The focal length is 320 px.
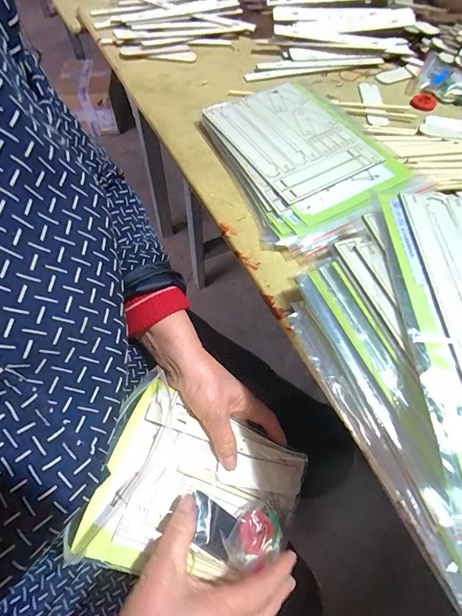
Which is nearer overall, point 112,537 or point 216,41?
point 112,537

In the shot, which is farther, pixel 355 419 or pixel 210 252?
pixel 210 252

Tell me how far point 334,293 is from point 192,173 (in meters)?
0.218

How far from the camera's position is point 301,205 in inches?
12.57

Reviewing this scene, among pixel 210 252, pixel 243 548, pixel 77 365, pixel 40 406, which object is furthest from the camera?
pixel 210 252

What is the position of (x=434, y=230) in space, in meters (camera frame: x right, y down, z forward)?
(0.157, -0.060, 0.246)

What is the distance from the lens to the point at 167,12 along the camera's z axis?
515 millimetres

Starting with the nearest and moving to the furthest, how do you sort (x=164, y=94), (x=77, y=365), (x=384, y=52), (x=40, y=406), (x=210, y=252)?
1. (x=40, y=406)
2. (x=77, y=365)
3. (x=164, y=94)
4. (x=384, y=52)
5. (x=210, y=252)

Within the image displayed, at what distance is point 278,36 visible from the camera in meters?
0.489

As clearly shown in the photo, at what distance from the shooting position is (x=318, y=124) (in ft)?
1.223

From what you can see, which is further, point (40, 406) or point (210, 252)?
point (210, 252)

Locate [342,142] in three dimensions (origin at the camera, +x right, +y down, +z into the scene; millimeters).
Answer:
(125, -186, 358)

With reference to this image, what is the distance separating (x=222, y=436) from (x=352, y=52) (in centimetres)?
57.5

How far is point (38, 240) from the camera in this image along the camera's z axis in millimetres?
163

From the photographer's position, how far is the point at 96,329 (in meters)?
0.173

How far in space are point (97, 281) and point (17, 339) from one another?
0.161 feet

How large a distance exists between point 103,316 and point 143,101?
36.9 cm

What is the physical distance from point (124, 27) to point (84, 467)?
2.053 feet

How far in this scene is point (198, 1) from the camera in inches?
20.57

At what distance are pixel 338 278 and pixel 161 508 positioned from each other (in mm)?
246

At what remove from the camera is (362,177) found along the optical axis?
1.113 feet

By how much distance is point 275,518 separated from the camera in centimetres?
31.6

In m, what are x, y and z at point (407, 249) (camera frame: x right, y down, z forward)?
(0.131, -0.044, 0.236)
